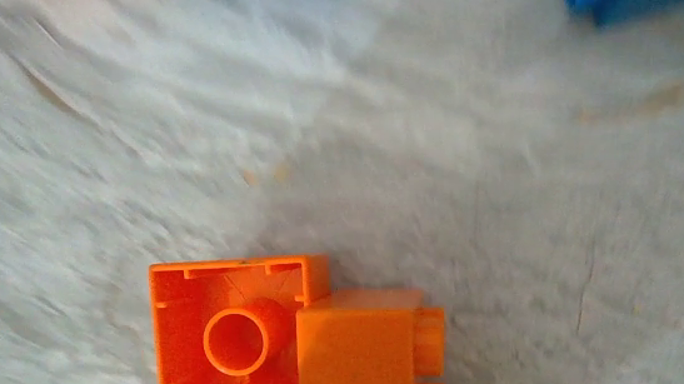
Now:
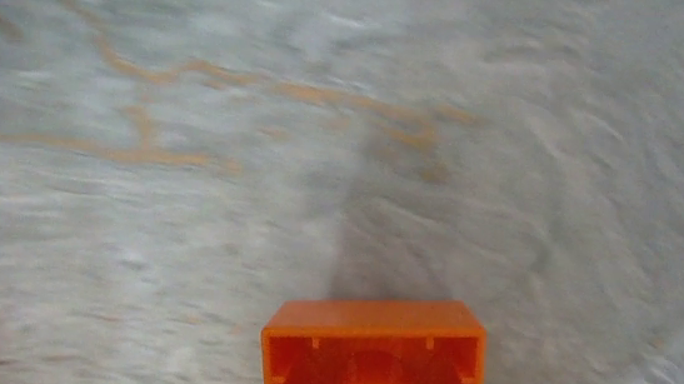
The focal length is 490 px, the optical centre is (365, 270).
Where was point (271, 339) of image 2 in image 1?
moved
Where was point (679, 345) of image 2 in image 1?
out of view
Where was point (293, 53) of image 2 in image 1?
out of view
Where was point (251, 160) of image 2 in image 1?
out of view
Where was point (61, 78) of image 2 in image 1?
out of view
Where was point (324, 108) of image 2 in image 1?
out of view
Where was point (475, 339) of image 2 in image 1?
moved
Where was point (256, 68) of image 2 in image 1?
out of view
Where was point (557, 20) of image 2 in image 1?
out of view
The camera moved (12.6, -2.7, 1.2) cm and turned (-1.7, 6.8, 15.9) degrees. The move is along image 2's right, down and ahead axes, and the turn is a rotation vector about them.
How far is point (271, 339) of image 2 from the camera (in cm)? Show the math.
Same point in image 1: it moved, so can't triangulate
Depth by eye ≈ 7.3 cm
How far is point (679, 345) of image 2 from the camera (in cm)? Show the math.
Same point in image 1: out of view, so can't triangulate
Depth by eye ≈ 9.3 cm
